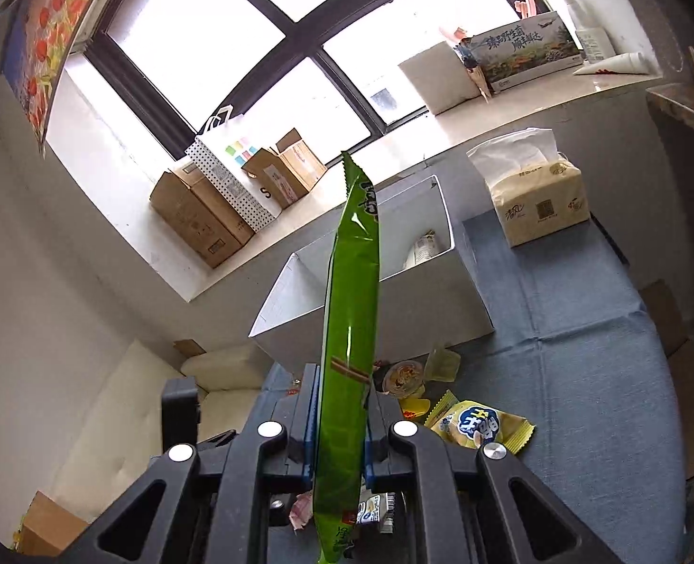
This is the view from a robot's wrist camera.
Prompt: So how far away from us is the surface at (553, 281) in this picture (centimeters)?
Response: Around 27.6 cm

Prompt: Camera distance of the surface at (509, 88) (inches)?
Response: Around 20.0 in

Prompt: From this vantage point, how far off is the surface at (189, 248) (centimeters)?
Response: Around 100.7 cm

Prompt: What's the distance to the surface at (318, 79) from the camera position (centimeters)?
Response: Around 86.2 cm

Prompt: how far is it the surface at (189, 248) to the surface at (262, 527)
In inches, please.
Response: Around 45.1 in

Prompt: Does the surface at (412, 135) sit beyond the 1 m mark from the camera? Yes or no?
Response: No

